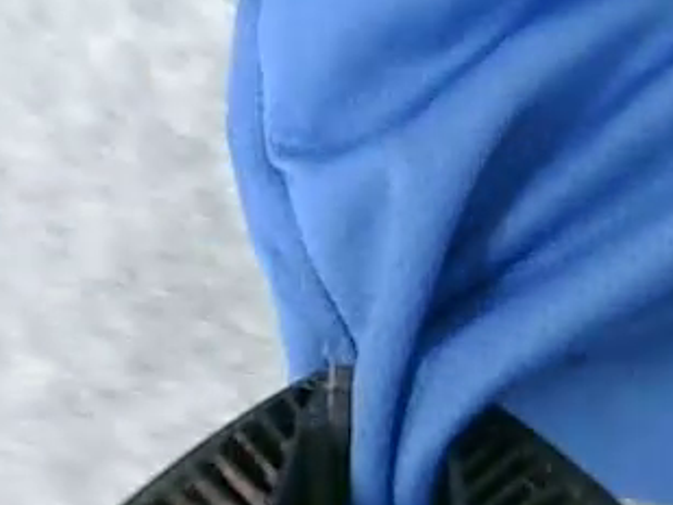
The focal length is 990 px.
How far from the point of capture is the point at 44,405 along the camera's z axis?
0.20 metres

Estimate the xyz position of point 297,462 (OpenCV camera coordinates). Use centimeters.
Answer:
(-0.4, 2.4, 11.4)

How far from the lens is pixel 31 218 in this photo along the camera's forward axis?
0.662 feet

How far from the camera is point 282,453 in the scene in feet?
0.38

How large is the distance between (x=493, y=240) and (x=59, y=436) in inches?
4.55

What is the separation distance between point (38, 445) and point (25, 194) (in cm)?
5.0

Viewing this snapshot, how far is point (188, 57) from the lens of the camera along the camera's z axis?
190 mm

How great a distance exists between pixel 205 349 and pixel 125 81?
0.05 m

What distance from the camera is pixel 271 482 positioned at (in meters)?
0.11

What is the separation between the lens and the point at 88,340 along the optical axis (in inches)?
7.95

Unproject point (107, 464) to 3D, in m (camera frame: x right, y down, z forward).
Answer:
(-0.045, 0.042, 0.203)

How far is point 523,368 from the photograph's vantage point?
4.78 inches

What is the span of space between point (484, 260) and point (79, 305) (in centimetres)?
10.3

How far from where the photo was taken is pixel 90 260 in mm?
200

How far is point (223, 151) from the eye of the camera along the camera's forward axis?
0.19 meters

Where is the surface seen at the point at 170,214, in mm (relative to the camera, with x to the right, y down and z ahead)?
(-32, -7, 195)
